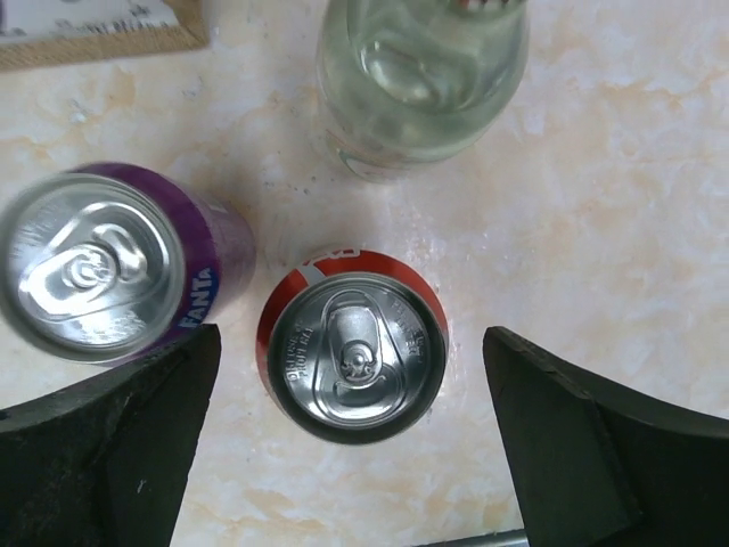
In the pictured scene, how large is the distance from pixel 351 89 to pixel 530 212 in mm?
161

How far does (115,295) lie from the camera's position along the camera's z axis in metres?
0.127

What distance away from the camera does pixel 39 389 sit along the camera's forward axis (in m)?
0.237

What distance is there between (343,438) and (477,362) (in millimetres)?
141

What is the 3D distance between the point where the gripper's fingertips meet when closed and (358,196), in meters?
0.114

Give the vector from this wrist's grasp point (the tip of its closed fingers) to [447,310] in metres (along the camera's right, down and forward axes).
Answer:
(0.051, -0.001, 0.105)

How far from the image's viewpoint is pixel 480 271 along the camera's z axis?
25.4cm

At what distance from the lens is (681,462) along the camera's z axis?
6.2 centimetres

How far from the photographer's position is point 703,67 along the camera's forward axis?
0.836ft

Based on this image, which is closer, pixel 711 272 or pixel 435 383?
pixel 435 383

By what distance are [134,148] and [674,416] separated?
0.249 meters

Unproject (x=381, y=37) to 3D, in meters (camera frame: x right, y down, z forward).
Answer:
(0.004, -0.060, 0.112)

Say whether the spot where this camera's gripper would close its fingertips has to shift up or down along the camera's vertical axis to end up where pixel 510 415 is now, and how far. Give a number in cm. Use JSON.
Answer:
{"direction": "down", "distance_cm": 2.0}

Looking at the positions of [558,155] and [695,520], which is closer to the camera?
[695,520]

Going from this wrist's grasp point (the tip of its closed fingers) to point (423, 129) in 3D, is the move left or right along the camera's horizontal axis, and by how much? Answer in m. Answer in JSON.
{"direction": "right", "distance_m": 0.021}

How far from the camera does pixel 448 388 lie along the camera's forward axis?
25.8 centimetres

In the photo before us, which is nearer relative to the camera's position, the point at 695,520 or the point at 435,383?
the point at 695,520

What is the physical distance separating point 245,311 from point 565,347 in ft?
0.612

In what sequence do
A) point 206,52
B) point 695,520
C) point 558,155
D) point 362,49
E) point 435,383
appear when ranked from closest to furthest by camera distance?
point 695,520 < point 362,49 < point 435,383 < point 206,52 < point 558,155

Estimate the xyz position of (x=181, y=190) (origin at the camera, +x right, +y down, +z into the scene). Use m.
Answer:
(-0.058, -0.027, 0.140)

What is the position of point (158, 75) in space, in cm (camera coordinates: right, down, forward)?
(-10.6, -10.4, 22.8)

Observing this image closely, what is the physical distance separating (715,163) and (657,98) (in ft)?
0.175

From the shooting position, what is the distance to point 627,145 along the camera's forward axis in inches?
10.04

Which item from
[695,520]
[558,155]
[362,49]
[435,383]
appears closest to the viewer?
[695,520]

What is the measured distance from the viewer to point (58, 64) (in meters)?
0.222

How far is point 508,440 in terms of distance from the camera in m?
0.130

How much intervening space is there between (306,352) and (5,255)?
9.0cm
